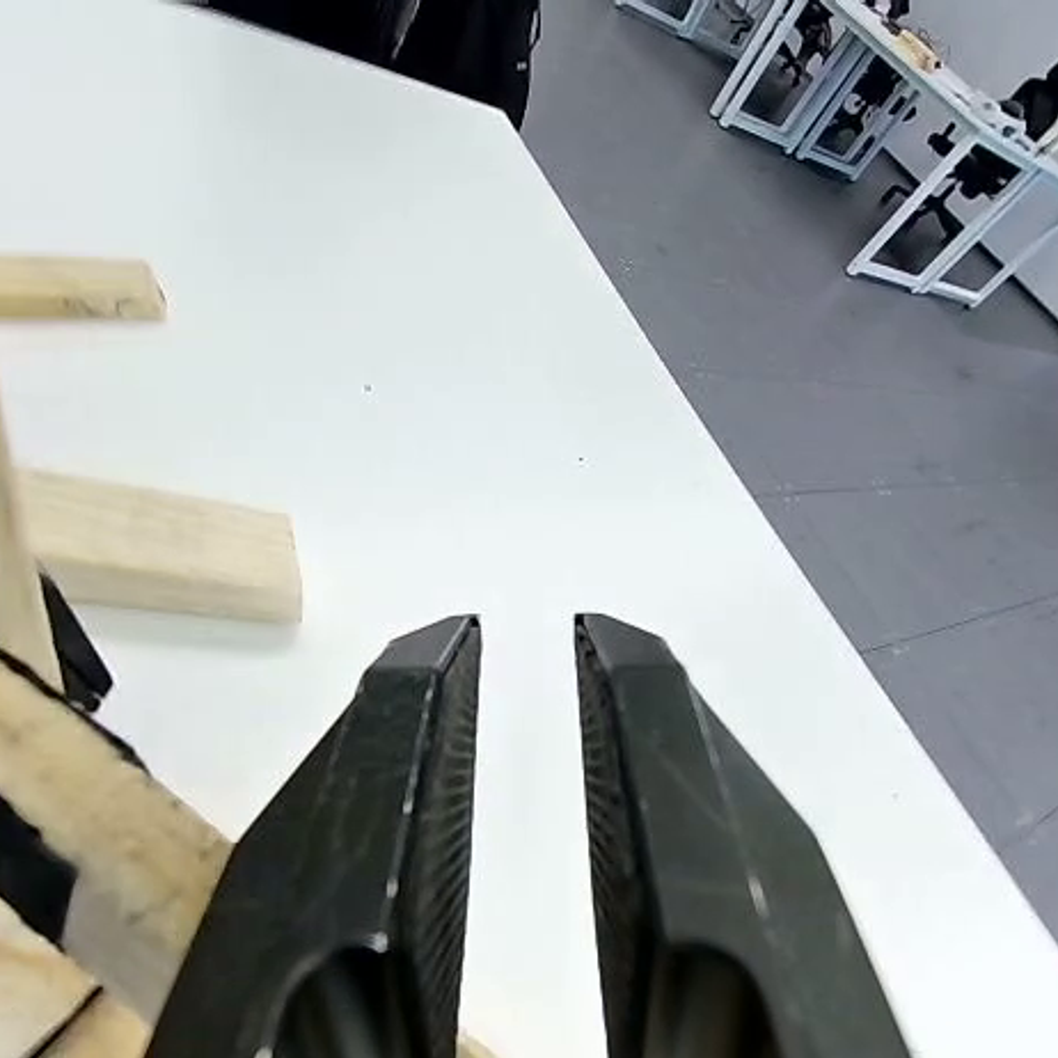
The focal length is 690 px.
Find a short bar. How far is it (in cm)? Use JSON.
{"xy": [65, 287], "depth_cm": 26.7}
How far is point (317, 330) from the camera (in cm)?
32.5
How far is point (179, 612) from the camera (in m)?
0.223
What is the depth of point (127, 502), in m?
0.209
